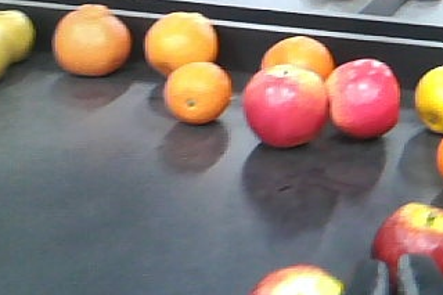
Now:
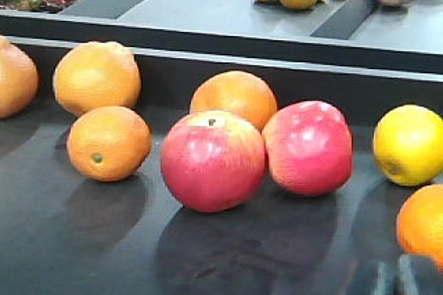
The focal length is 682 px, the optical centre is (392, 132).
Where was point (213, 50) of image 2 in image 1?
[275, 22]
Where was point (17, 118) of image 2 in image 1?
[113, 76]
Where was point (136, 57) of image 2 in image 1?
[213, 26]
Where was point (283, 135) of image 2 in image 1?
[342, 85]
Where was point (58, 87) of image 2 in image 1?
[150, 49]
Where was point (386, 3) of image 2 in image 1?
out of view
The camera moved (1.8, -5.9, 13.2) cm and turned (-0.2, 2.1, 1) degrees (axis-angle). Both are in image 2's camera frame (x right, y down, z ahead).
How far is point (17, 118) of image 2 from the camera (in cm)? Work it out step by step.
In image 1: (113, 76)
Lens distortion: small
With the camera's turn undone = (113, 76) rotated by (0.2, -2.1, -1) degrees = (82, 78)
Disparity in x = 82 - 17 = 65 px
Pixels from centre = 82 - 392 = -310 px
Depth = (focal length * move right - pixels from centre * move ahead) / disparity = (682 * 1.8 - (-310) * 13.2) / 65 = (1227.6 - (-4092)) / 65 = 5319.6 / 65 = 81.8 cm
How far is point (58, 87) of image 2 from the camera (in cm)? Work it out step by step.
In image 1: (150, 49)
Lens distortion: small
With the camera's turn undone = (150, 49) rotated by (0.2, -2.1, -1) degrees = (120, 50)
Disparity in x = 120 - 58 = 62 px
Pixels from centre = 120 - 392 = -272 px
Depth = (focal length * move right - pixels from centre * move ahead) / disparity = (682 * 1.8 - (-272) * 13.2) / 62 = (1227.6 - (-3590.4)) / 62 = 4818 / 62 = 77.7 cm
